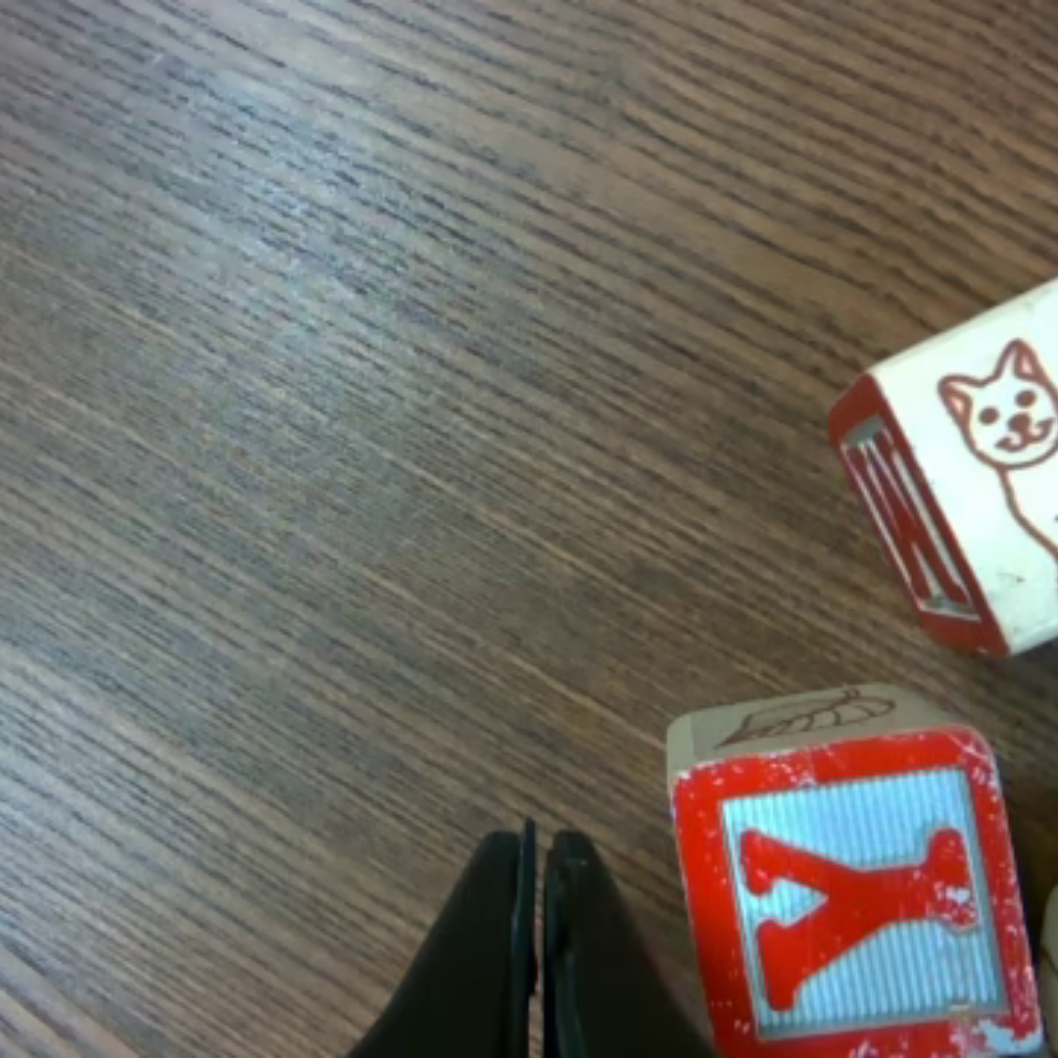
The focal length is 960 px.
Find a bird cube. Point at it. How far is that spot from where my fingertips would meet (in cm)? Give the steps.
Where the fingertips would meet: pixel (535, 876), depth ≈ 9.5 cm
Bird cube: pixel (836, 797), depth ≈ 8.7 cm
Ahead = object depth - fingertip depth = 8.7 - 9.5 = -0.8 cm
Right of the fingertips ≈ 2.8 cm
Down from the fingertips ≈ -1.0 cm
Straight-line distance = √(ahead² + right² + down²) = √((-0.8)² + 2.8² + (-1.0)²) = 3.1 cm
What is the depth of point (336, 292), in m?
0.127
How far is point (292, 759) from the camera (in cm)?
12.6
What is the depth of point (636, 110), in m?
0.123
